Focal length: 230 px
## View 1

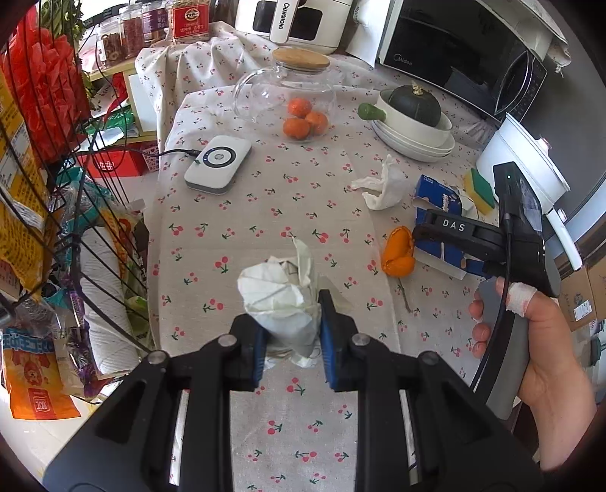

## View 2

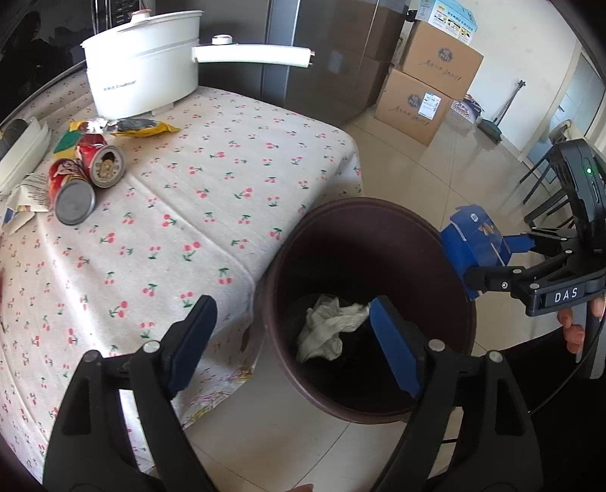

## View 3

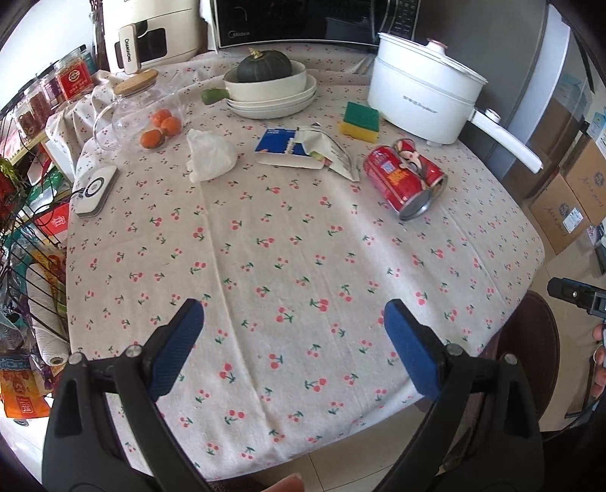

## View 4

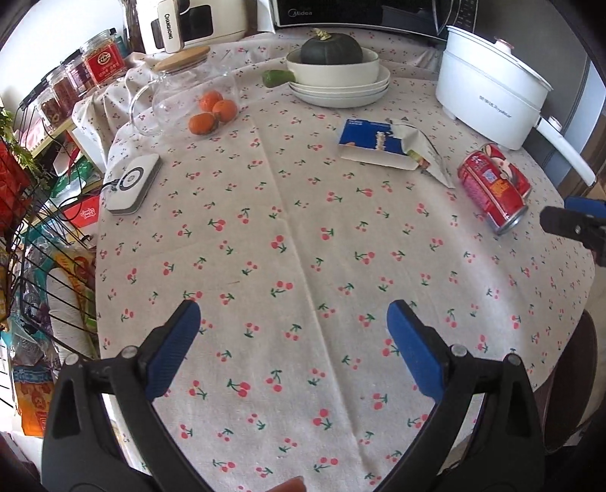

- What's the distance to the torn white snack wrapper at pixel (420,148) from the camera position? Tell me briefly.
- Close to 8.1 in.
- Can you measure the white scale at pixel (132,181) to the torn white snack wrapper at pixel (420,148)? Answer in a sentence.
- It's about 13.6 in.
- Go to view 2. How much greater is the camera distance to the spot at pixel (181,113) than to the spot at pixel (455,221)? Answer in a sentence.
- It's 6.1 in farther away.
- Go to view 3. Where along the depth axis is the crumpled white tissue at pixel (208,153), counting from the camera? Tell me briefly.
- Somewhere near 10.0 in.
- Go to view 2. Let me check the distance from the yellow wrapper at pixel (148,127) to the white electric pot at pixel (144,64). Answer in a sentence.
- That's roughly 5.1 in.
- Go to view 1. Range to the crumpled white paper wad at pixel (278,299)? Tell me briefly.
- Estimated at 3.5 in.
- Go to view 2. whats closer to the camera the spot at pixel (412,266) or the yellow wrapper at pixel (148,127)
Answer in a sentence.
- That's the yellow wrapper at pixel (148,127).
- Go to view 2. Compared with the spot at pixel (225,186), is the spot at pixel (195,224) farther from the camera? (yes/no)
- No
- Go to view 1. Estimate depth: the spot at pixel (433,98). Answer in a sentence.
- The spot at pixel (433,98) sits about 12.1 in away.
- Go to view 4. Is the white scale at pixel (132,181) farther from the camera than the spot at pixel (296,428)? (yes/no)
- Yes
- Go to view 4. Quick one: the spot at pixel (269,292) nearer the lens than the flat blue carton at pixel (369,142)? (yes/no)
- Yes
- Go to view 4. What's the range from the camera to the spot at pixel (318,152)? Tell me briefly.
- Somewhere near 10.3 in.
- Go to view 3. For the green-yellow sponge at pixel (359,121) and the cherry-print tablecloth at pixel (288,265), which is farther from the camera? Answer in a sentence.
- The green-yellow sponge is farther.
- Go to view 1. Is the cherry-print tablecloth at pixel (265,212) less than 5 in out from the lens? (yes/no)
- No
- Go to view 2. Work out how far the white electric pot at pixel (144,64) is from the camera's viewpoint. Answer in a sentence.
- Its depth is about 8.6 in.
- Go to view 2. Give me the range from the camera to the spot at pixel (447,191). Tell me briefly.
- About 31.6 in from the camera.
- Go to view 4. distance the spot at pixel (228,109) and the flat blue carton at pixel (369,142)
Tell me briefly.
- 8.3 in or so.
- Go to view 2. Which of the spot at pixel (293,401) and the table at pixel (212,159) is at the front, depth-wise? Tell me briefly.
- Should be the table at pixel (212,159).
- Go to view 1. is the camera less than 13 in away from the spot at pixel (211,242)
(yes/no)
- Yes
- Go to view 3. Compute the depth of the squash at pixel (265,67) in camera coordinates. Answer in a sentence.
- Its depth is about 12.1 in.
